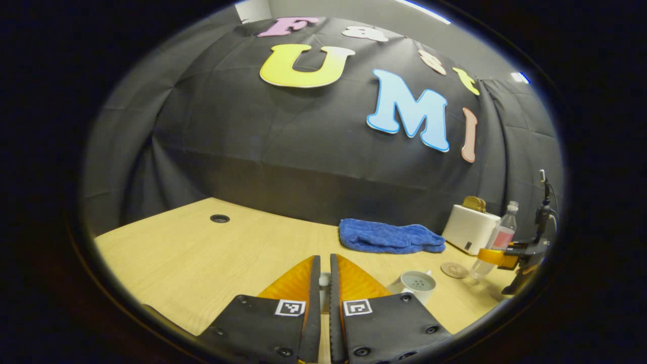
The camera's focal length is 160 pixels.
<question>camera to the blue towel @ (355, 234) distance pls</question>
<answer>About 41.4 cm.</answer>
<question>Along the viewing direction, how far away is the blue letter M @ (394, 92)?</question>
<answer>Approximately 50.0 cm.</answer>
